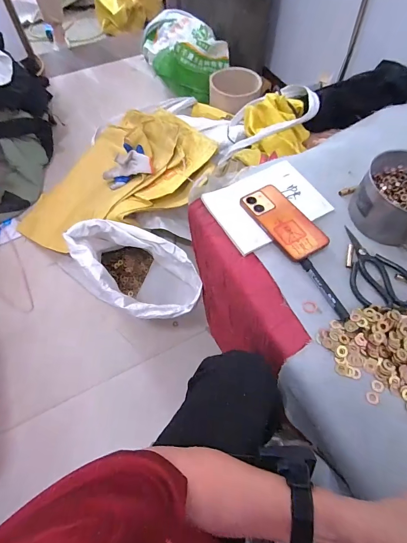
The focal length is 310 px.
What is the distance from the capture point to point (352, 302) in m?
0.49

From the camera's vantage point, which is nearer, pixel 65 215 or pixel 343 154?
pixel 343 154

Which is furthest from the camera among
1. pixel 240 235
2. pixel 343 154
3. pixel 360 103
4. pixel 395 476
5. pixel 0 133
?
pixel 0 133

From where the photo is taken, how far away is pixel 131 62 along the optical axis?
1.63m

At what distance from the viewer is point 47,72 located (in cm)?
170.4

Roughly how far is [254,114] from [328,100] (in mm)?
239

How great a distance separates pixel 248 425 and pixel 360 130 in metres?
0.62

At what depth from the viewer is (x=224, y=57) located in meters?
1.31

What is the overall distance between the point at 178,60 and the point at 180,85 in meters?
0.09

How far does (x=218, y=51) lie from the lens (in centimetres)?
129.1

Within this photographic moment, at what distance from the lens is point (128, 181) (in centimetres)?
104.8

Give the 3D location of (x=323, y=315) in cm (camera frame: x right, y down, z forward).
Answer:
(18.6, 6.8, 48.1)

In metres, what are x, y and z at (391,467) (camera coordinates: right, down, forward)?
(0.235, 0.244, 0.386)

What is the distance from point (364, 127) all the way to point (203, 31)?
100.7 cm

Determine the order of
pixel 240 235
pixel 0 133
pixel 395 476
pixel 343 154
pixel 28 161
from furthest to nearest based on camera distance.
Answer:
pixel 28 161 > pixel 0 133 > pixel 343 154 > pixel 240 235 > pixel 395 476

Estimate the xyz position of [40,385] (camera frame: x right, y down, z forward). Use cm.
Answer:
(-43.8, 30.7, 83.1)

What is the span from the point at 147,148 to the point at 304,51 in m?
0.72

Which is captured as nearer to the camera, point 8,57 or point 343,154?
point 343,154

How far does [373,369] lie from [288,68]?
1274mm

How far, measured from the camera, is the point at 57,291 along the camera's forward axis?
987mm

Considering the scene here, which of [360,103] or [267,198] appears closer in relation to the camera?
[267,198]

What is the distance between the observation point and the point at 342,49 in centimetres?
109.9

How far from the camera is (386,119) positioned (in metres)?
0.64
